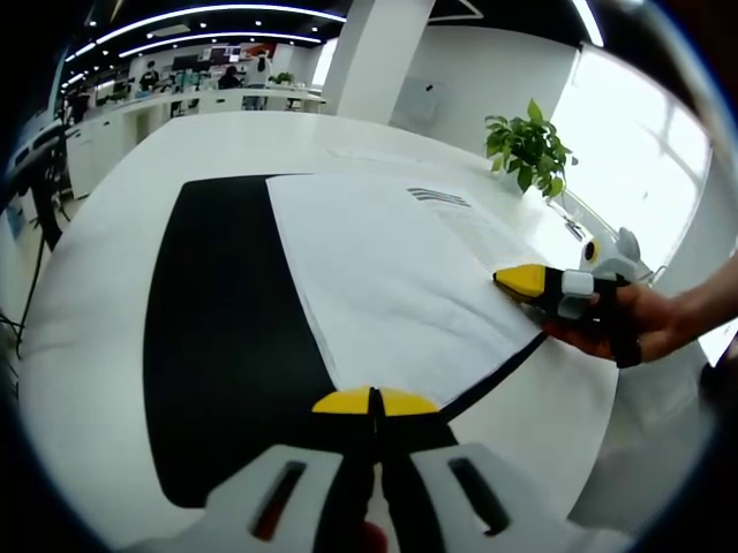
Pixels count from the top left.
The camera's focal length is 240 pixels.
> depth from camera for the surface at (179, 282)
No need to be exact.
13 centimetres from the camera.
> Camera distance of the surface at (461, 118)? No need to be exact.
I'd say 236 centimetres.
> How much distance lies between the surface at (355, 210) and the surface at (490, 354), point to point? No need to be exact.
roughly 19 centimetres
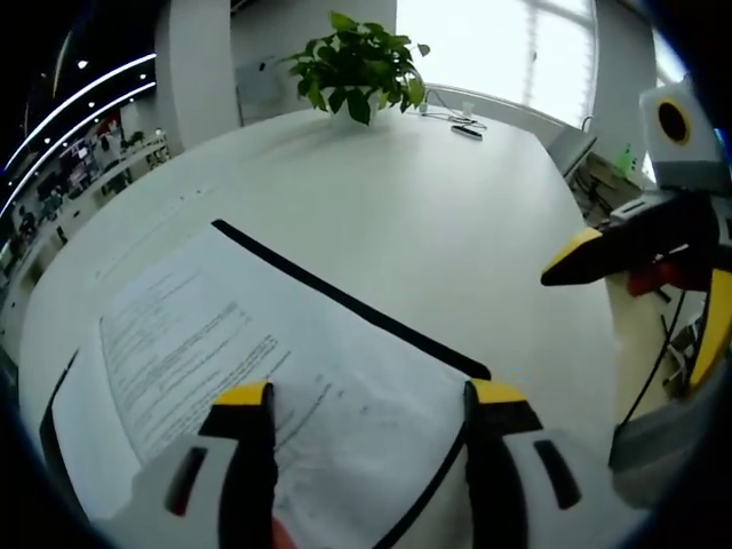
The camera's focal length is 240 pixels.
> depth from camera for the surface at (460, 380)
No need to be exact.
12 centimetres from the camera.
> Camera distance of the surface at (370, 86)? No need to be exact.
I'd say 45 centimetres.
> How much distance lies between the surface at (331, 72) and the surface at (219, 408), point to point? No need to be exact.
roughly 67 centimetres
